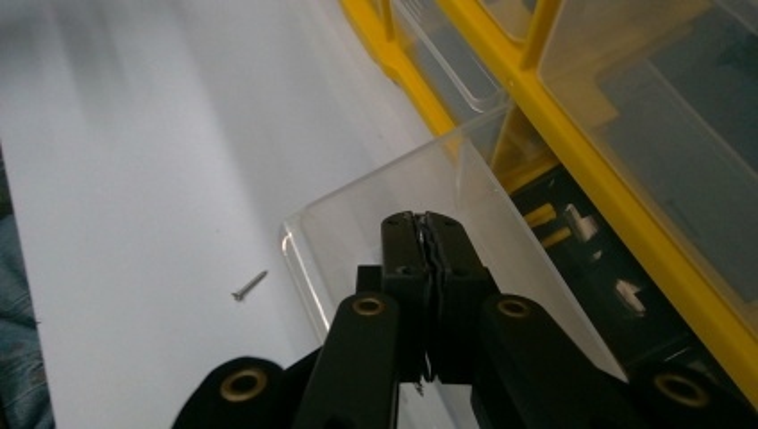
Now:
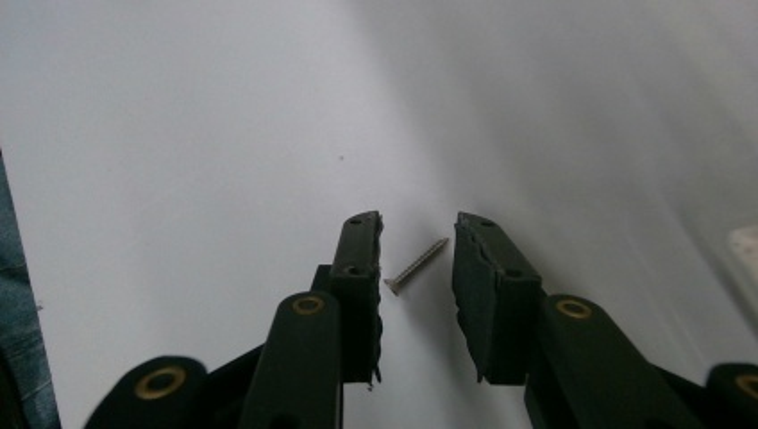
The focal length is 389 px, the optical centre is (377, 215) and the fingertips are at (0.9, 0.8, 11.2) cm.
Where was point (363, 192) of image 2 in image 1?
[229, 249]
